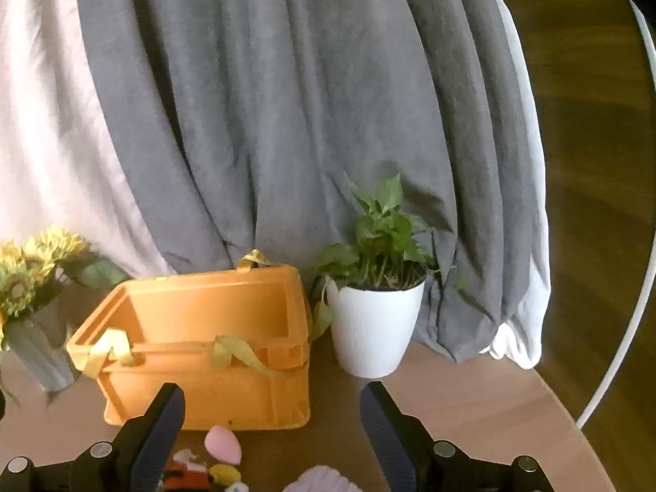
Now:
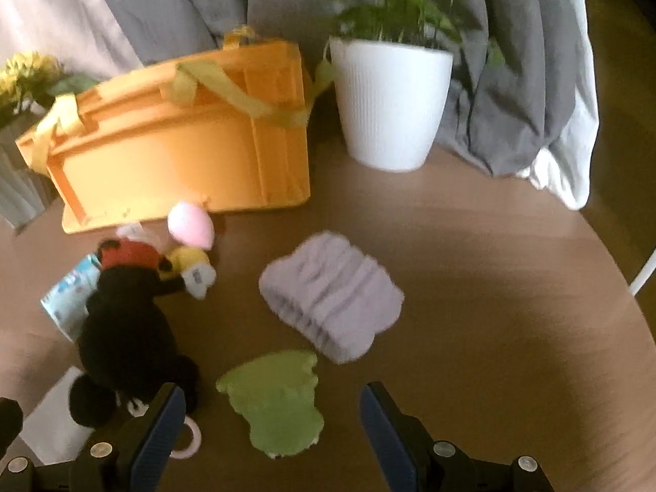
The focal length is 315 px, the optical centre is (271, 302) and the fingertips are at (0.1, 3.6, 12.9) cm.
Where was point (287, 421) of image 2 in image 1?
out of view
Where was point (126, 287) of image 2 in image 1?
out of view
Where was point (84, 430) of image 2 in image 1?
out of view
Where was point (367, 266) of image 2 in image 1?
[351, 490]
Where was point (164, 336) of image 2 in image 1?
out of view
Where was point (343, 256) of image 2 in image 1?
[335, 484]
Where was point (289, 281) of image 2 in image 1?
out of view
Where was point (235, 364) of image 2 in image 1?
out of view
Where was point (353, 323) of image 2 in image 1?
out of view
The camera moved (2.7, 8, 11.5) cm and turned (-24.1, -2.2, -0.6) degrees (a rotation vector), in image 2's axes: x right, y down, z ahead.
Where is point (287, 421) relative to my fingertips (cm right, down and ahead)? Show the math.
Same point in image 1: out of view, so can't triangulate
Estimated depth ≈ 15.3 cm
Right of the camera ≈ 0.8 cm
Down from the camera ≈ 6.1 cm
Offset = (right, down, depth) - fingertips = (0.8, 6.1, 15.3) - (0.1, 3.6, 12.9) = (0.7, 2.5, 2.4) cm
Between the fingers? no
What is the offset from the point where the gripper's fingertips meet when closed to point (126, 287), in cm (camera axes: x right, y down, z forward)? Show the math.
Same point in image 1: out of view, so can't triangulate
Estimated depth ≈ 18.1 cm
Right of the camera ≈ -9.0 cm
Down from the camera ≈ -0.9 cm
Offset = (right, down, depth) - fingertips = (-9.0, -0.9, 18.1) - (0.1, 3.6, 12.9) = (-9.1, -4.5, 5.2) cm
Between the fingers? no
